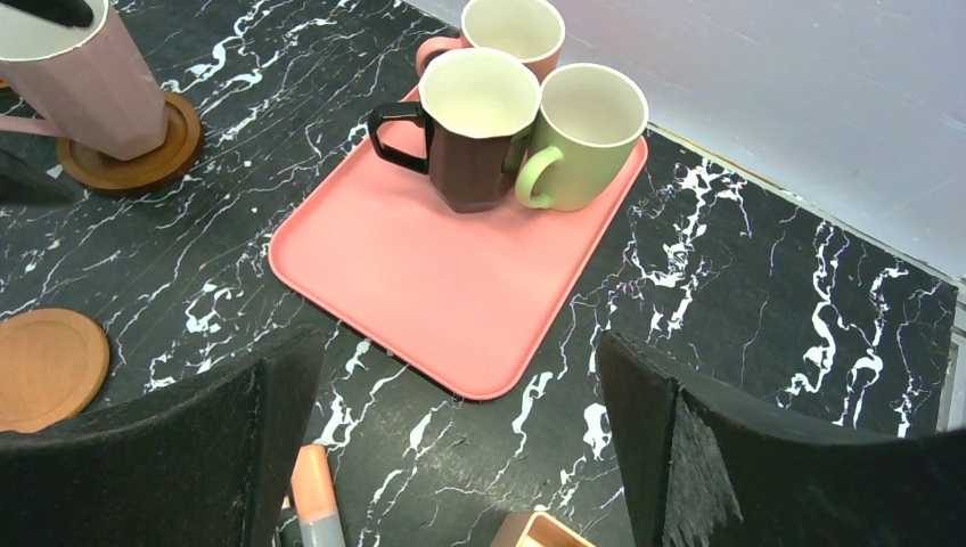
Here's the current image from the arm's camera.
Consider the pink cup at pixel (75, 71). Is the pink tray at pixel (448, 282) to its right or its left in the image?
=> right
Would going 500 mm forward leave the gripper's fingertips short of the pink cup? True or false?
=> false
